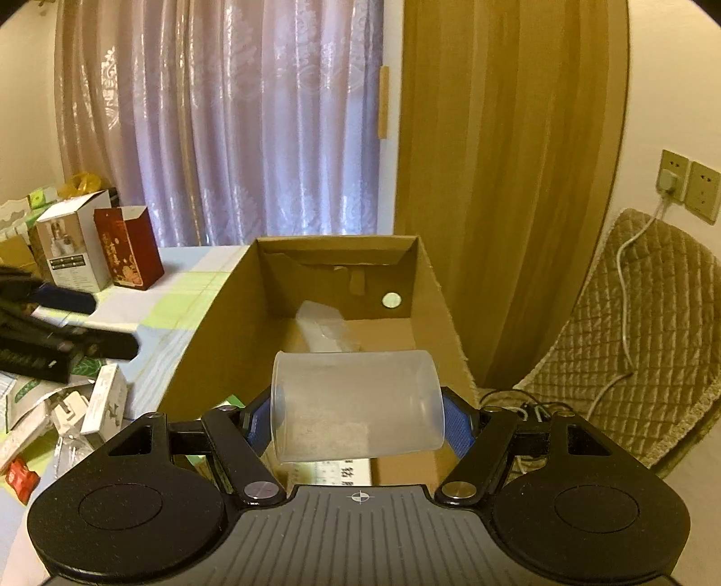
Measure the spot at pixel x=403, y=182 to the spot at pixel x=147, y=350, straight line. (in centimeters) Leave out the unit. 53.0
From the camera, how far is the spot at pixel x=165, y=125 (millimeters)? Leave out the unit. 1164
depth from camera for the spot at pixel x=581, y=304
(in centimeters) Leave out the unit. 61.5
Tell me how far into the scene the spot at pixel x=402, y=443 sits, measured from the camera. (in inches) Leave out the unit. 4.6
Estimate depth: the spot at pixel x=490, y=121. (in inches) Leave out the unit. 20.6
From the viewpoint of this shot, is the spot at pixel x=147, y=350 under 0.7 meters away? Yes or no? yes
